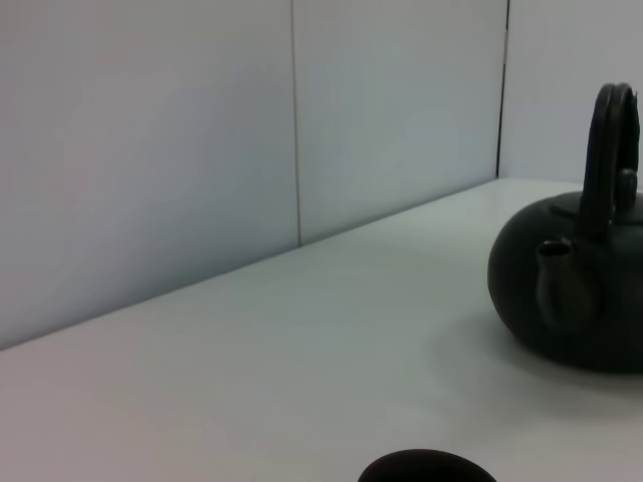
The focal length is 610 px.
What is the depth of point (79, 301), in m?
0.456
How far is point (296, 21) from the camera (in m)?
0.557
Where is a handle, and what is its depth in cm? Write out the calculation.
Position in the image: (615, 131)
Endpoints: (602, 238), (623, 85)
Size in pixels = √((623 − 602)² + (238 − 85)²) = 154 px
Real size ≈ 8.4 cm
Depth = focal length × real size / size in pixels = 610 × 8.4 / 154 = 33.3 cm
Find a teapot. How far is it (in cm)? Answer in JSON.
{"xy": [566, 271], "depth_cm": 27.6}
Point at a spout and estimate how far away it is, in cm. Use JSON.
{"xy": [566, 296], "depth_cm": 28.9}
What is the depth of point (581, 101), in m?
0.803
